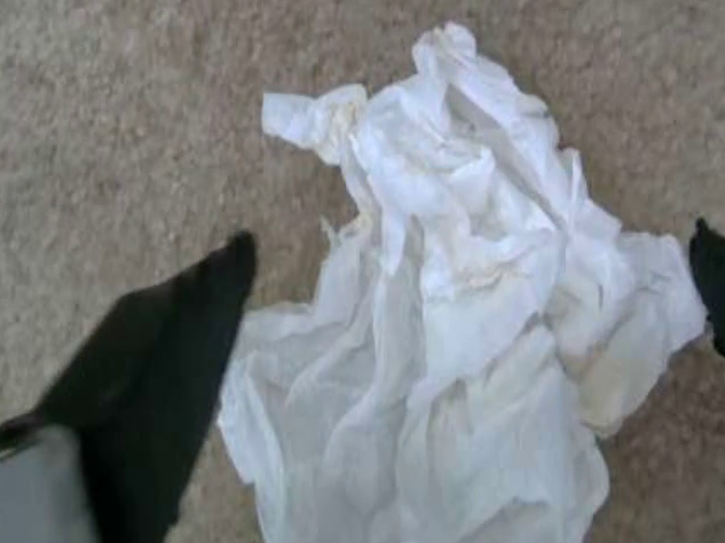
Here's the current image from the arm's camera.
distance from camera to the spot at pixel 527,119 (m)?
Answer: Approx. 0.131 meters.
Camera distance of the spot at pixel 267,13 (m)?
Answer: Approx. 0.170 meters.
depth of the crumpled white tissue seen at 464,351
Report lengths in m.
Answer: Approx. 0.118 meters.
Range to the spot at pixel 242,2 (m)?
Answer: Approx. 0.174 meters.
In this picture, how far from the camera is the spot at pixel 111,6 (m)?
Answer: Approx. 0.193 meters.
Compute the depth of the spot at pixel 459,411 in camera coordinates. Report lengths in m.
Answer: Approx. 0.116 meters.
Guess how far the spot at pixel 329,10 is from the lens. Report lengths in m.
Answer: Approx. 0.163 meters.
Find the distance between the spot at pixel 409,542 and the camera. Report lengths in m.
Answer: Approx. 0.115 meters.
